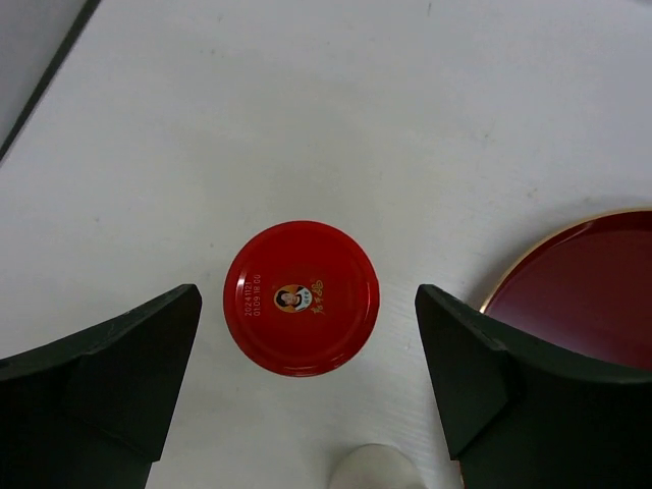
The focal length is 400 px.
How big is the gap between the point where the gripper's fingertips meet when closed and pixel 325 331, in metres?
0.022

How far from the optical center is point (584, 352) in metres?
0.281

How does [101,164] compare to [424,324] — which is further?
[101,164]

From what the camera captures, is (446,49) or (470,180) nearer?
(470,180)

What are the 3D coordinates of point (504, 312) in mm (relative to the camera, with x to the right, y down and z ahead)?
(136, 45, 289)

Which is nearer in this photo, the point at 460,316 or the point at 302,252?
the point at 460,316

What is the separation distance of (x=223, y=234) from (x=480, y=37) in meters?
0.282

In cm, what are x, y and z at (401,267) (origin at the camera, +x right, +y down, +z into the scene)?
(6.4, 1.3, 30.3)

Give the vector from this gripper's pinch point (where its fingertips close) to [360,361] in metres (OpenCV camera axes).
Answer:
(0.035, 0.064, 0.139)

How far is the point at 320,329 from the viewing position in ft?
0.533

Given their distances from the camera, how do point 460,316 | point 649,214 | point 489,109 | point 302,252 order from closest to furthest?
1. point 460,316
2. point 302,252
3. point 649,214
4. point 489,109

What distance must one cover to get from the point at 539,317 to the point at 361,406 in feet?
0.476

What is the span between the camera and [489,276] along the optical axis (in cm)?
29.9

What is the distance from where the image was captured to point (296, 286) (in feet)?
0.546

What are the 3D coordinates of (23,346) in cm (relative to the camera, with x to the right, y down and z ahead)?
(-22.5, 7.4, 30.0)

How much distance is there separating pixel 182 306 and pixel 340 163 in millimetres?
221

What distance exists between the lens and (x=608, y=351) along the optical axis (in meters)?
0.281

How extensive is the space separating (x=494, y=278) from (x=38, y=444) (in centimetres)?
29.4

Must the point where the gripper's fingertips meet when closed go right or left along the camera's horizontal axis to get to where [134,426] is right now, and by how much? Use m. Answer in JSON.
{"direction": "left", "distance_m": 0.042}

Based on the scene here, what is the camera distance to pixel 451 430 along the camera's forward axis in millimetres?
111

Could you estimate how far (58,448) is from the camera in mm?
72

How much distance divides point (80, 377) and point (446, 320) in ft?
0.300

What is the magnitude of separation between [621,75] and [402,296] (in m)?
0.269

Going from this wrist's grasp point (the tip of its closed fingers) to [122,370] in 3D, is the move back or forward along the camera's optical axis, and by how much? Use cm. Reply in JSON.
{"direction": "back", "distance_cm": 5.6}

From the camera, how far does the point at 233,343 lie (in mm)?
295

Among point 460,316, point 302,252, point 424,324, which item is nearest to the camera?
point 460,316

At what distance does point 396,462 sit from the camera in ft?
0.871
